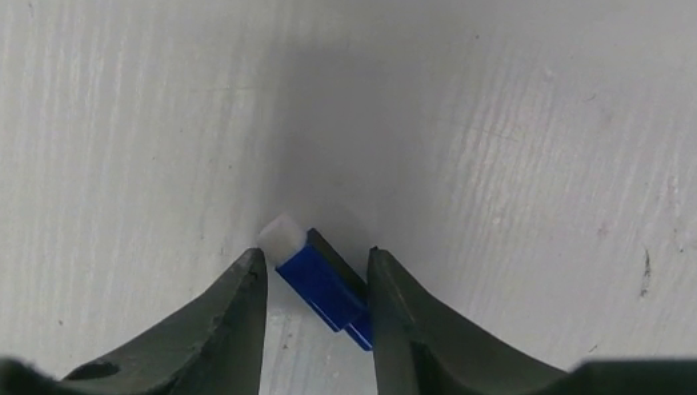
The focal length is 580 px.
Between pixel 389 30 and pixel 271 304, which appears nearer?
pixel 389 30

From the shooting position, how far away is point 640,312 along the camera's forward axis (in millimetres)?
159

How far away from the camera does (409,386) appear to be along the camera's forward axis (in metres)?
0.071

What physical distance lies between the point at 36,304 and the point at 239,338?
0.110 m

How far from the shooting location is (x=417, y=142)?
14.7 centimetres

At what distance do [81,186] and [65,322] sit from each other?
0.043 m

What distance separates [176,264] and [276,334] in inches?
1.36

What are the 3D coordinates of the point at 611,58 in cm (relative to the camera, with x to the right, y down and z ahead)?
(6.3, -3.3, 14.0)

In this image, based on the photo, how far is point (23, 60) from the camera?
0.144 m

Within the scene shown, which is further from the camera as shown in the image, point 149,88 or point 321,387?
point 321,387

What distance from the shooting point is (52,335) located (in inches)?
6.60

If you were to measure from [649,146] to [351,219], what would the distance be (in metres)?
0.077

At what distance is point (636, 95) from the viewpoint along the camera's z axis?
0.142 meters

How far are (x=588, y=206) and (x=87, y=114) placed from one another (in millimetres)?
133

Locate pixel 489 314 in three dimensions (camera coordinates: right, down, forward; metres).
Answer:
(0.039, 0.032, 0.160)

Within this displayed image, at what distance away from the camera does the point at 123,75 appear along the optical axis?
14.5 centimetres

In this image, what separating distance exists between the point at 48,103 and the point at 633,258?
159 millimetres

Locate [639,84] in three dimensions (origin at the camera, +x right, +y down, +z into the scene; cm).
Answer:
(7.0, -2.7, 14.1)

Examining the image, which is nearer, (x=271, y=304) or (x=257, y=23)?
(x=257, y=23)

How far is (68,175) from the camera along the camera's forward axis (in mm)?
153

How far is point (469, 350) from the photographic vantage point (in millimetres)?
82
